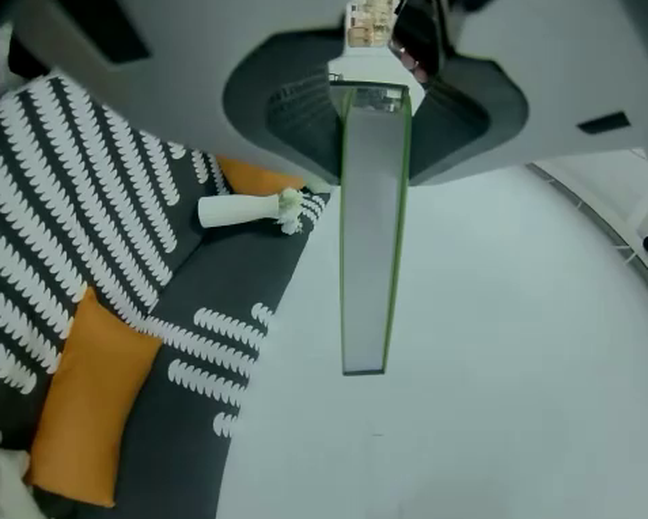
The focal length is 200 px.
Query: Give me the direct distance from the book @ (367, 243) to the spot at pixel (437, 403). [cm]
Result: 43.6
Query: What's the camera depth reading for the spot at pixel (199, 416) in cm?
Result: 30.8
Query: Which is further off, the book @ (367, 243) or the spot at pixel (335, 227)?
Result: spot at pixel (335, 227)
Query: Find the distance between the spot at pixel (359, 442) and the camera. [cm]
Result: 30.4
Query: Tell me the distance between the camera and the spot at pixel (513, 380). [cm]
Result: 31.7
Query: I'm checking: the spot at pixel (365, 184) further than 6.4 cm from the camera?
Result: yes
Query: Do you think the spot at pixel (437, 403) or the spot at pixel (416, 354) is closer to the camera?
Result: spot at pixel (437, 403)
